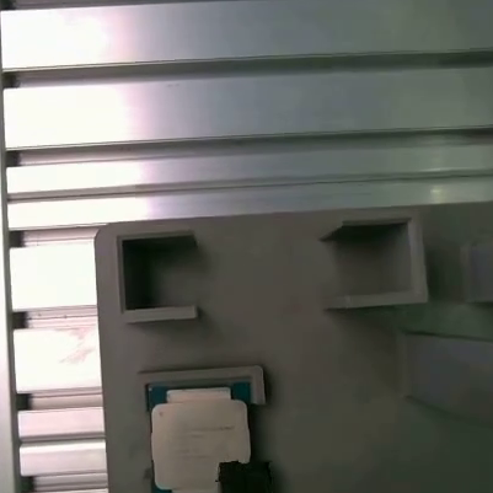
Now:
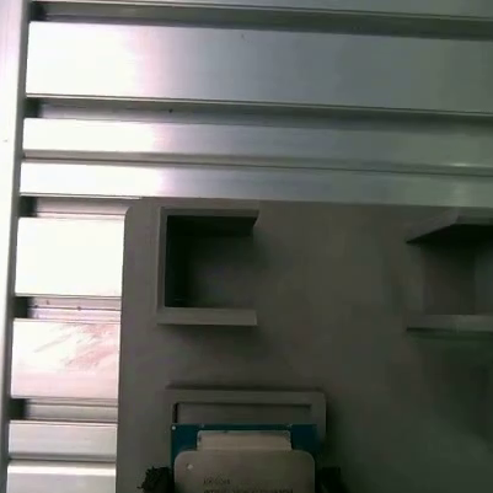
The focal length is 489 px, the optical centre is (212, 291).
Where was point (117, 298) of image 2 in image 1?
[94, 306]
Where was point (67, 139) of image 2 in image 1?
[42, 182]
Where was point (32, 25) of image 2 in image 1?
[6, 91]
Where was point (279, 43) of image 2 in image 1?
[206, 89]
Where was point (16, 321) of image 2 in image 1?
[15, 332]
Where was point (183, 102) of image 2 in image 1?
[133, 144]
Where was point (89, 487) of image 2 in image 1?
[86, 458]
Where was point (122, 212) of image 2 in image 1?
[92, 236]
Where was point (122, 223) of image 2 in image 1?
[92, 245]
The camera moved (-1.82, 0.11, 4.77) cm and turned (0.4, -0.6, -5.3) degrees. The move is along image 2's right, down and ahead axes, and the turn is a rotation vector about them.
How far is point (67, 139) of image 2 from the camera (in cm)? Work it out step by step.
Same point in image 1: (42, 182)
Lens distortion: small
Corrected for the turn = (42, 182) rotated by (-0.4, 0.6, 5.3) degrees = (59, 171)
Disparity in y = 171 - 139 = 32 px
Pixels from centre = 171 - 291 = -120 px
Depth = (focal length * move down - pixels from centre * move ahead) / disparity = (489 * 0.11 - (-120) * 4.77) / 32 = (53.79 - (-572.4)) / 32 = 626.19 / 32 = 19.6 cm
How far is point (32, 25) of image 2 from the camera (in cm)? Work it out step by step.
Same point in image 1: (6, 91)
Lens distortion: small
Corrected for the turn = (6, 91) rotated by (-0.4, 0.6, 5.3) degrees = (32, 78)
Disparity in y = 78 - 25 = 53 px
Pixels from centre = 78 - 291 = -213 px
Depth = (focal length * move down - pixels from centre * move ahead) / disparity = (489 * 0.11 - (-213) * 4.77) / 53 = (53.79 - (-1016.01)) / 53 = 1069.8 / 53 = 20.2 cm
